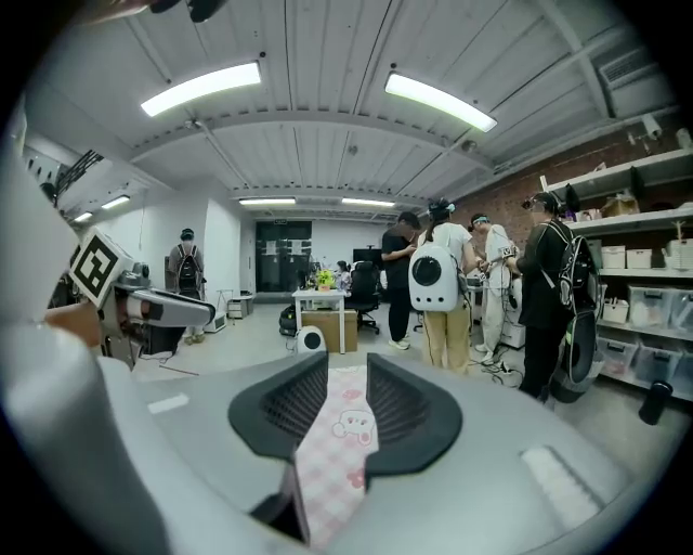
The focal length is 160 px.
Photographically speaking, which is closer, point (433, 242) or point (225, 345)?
point (433, 242)

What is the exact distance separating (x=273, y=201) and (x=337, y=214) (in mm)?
2107

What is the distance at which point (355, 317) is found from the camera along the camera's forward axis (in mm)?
1920

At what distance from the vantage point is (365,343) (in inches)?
84.60

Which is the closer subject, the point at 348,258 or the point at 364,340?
the point at 364,340

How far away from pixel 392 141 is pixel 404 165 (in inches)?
26.13

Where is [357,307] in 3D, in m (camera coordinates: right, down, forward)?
(0.092, 0.516, 2.407)

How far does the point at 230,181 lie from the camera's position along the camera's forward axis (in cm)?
258.9

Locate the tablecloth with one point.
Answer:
(331,465)

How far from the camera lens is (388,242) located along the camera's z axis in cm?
188.6

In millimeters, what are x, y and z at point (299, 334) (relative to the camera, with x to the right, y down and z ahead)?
(-562, 659, 1637)

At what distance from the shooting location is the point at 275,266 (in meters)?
4.609

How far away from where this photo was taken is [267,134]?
166.7cm

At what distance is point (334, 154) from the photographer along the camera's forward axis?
2.248m

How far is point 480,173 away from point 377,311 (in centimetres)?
354.3

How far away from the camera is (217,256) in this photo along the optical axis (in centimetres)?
269.9

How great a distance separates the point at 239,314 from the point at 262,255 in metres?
2.170

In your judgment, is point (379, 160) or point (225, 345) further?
point (379, 160)
